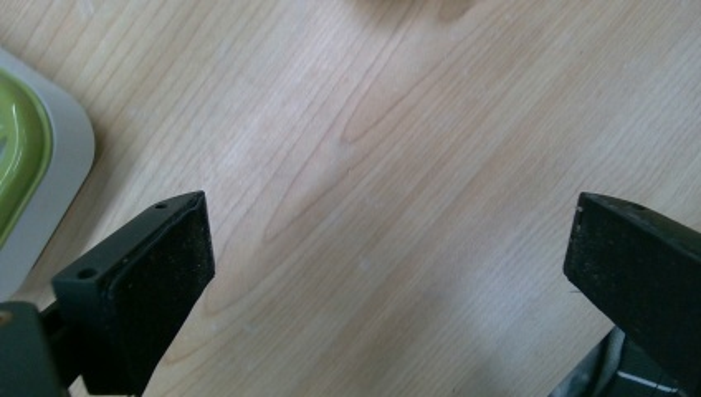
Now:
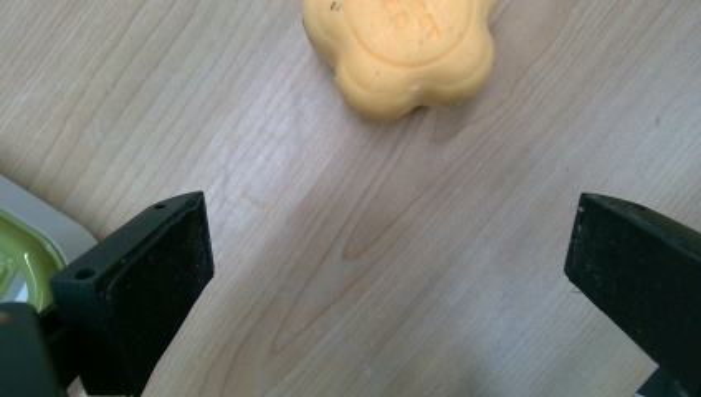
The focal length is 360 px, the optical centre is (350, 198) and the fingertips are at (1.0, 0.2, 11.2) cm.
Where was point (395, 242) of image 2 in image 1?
[397, 125]
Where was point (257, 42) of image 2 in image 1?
out of view
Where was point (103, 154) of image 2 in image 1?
[94, 29]
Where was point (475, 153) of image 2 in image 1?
[484, 32]
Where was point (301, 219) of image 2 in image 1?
[299, 99]
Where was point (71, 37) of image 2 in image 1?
out of view
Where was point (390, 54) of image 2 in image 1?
out of view
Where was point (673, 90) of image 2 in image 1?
out of view
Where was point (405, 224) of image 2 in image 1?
[408, 106]
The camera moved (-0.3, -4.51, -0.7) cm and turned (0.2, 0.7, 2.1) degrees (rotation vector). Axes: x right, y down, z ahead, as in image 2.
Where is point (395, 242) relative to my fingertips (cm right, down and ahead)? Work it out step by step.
Match in image 1: (397, 125)
Lens distortion: small
Corrected for the turn = (397, 125) rotated by (-0.2, -0.7, -2.1) degrees = (390, 125)
Shift in y = 125 - 242 = -117 px
Pixels from centre = 125 - 198 = -73 px
Depth = (focal length × move down - pixels from centre × move ahead) / shift = (360 × (-4.51) - (-73) × (-0.7)) / (-117) = (-1623.6 - 51.1) / (-117) = -1674.7 / (-117) = 14.3 cm
Right of the camera = (x - centre x) × depth / focal length = (395 - 350) × 14.3 / 360 = 1.8 cm
Down from the camera = (y - centre y) × depth / focal length = (242 - 198) × 14.3 / 360 = 1.7 cm
From the fingertips = (right, down, depth) - fingertips = (1.8, 1.7, 14.3) - (1.0, 0.2, 11.2) = (0.8, 1.5, 3.1) cm
Between the fingers? no
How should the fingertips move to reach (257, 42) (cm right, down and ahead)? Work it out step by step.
Match in image 1: out of view, so can't triangulate
Depth ≈ 14.2 cm
Right of the camera = (x - centre x) × depth / focal length = (257 - 350) × 14.2 / 360 = -3.7 cm
Down from the camera = (y - centre y) × depth / focal length = (42 - 198) × 14.2 / 360 = -6.2 cm
From the fingertips = (right, down, depth) - fingertips = (-3.7, -6.2, 14.2) - (1.0, 0.2, 11.2) = (-4.7, -6.4, 3.0) cm
Between the fingers? no
